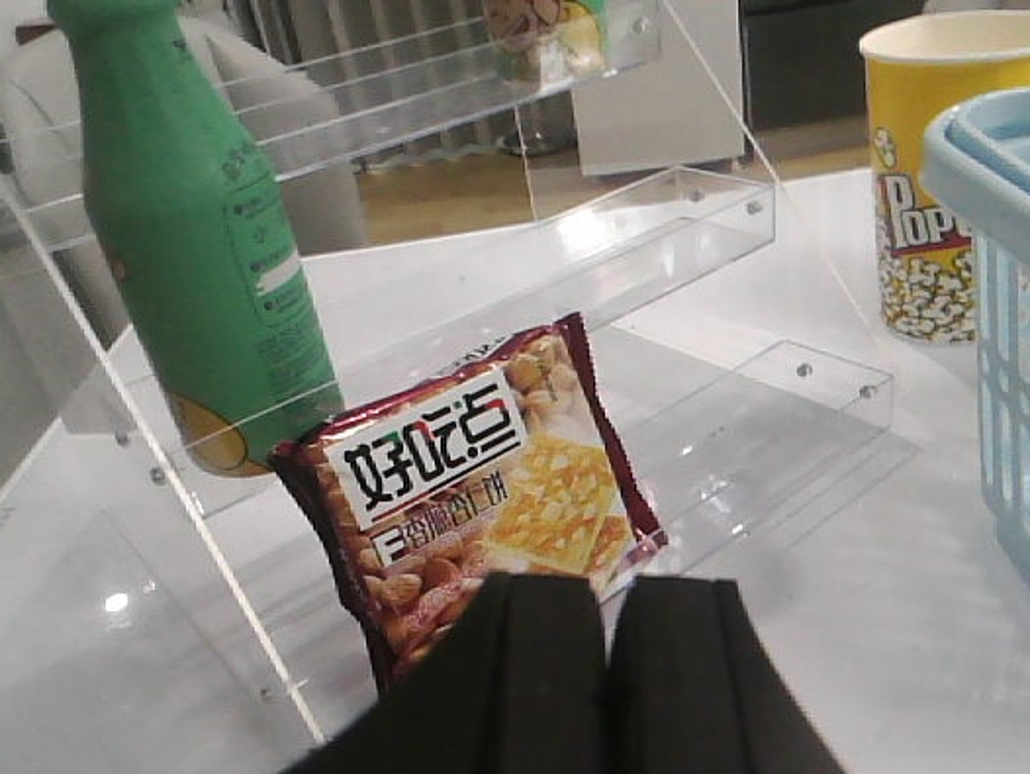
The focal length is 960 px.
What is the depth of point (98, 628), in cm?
47.9
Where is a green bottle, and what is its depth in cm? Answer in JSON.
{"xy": [183, 191], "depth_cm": 33.2}
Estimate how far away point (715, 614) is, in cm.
10.5
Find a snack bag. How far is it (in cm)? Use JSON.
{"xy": [486, 469], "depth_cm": 38.8}
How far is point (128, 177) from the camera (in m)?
0.33
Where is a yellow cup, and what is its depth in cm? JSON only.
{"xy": [931, 59], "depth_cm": 51.8}
